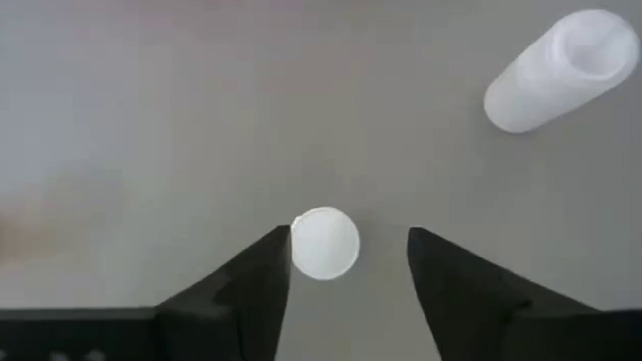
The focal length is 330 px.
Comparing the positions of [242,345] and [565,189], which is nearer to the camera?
[242,345]

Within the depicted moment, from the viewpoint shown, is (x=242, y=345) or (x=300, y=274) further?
(x=300, y=274)

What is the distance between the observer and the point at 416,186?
0.178m

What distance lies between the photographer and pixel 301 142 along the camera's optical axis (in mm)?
186

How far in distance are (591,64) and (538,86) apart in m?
0.017

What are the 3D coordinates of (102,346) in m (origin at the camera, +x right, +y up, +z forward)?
(-0.024, -0.018, 0.035)

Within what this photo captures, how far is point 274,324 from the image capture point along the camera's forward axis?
82 millimetres

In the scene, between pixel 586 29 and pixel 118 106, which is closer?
pixel 586 29

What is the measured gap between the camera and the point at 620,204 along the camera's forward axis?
167 mm

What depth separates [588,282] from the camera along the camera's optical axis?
6.51 inches

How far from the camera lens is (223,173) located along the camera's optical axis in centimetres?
18.8

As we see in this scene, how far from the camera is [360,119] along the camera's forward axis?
0.184m

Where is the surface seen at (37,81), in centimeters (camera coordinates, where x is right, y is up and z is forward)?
(-17.8, 6.2, 20.5)

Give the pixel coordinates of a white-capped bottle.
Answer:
[326, 242]

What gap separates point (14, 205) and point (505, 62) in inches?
11.75

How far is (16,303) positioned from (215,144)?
5.93 inches

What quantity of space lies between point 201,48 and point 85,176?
0.104m

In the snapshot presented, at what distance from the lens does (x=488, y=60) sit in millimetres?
181
